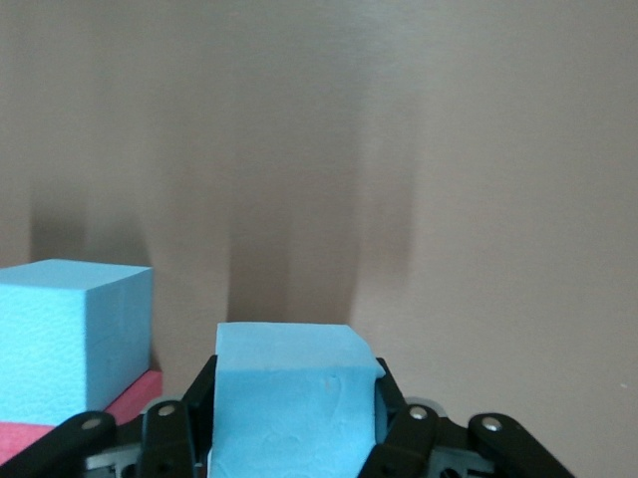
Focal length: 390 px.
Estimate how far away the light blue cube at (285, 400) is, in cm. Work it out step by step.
Physical size ≈ 5.5 cm
Opposite edges: (214, 400), (387, 400)
Size in pixels = 387 − 214 = 173 px
Depth = focal length × physical size / size in pixels = 390 × 5.5 / 173 = 12.4 cm
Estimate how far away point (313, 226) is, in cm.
21.2
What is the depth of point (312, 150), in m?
0.21
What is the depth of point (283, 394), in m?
0.12
